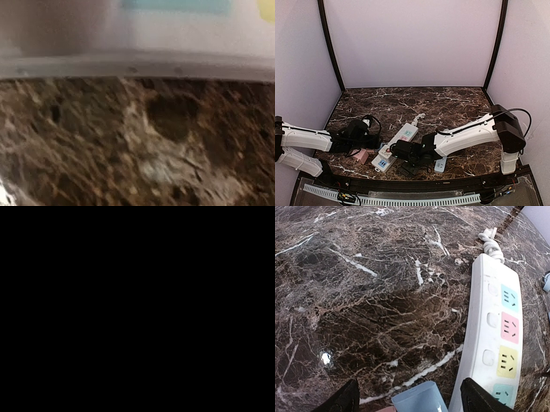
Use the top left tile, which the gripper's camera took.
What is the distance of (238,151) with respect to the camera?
0.108 meters

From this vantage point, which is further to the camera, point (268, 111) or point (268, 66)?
point (268, 111)

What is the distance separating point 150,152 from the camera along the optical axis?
10.2cm

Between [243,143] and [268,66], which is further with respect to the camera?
[243,143]

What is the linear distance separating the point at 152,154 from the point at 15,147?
0.044 m

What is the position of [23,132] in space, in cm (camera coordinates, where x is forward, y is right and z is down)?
(9.6, -3.5, 0.9)

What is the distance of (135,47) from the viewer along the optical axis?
2.92 inches

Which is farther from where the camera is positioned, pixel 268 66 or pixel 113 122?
pixel 113 122

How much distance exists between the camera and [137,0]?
0.075m

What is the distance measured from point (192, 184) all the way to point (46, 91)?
57mm

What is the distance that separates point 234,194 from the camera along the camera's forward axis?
0.352 ft

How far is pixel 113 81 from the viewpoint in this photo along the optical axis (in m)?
0.101

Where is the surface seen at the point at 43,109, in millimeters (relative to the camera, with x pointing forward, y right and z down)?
(97, -29, 2)

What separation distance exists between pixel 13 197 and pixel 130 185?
3.8 centimetres

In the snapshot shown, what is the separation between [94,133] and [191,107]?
0.033m

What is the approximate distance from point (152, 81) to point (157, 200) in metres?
0.039

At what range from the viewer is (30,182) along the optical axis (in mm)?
95

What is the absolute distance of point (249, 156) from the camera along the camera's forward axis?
0.357 ft

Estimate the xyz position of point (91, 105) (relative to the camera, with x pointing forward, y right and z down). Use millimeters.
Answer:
(100, -14, 1)

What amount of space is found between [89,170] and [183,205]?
0.111 feet

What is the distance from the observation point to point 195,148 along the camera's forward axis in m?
0.105
